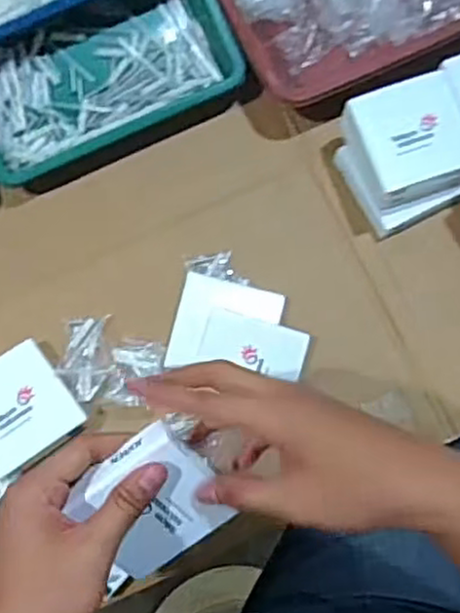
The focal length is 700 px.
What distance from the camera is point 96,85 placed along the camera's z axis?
0.631 metres

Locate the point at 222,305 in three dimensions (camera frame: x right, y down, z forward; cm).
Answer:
(-0.7, 0.0, 59.1)

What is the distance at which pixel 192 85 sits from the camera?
2.100 ft

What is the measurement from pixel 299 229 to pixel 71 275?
0.209 m

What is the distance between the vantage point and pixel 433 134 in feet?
1.930

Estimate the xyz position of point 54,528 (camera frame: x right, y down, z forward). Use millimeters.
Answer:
(-99, 125, 384)

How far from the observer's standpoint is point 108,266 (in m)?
0.638

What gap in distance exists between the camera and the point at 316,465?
15.21 inches

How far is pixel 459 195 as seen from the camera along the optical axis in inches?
24.68

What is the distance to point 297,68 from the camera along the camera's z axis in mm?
652

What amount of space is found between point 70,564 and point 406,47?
0.536 meters

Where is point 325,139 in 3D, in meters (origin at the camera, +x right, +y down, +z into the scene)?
(0.082, -0.147, 0.641)

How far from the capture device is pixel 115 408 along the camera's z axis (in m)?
0.586

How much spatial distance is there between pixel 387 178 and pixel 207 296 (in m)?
0.173

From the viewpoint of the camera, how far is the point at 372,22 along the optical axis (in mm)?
661

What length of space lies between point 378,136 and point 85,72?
0.263 meters

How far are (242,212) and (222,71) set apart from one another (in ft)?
0.413
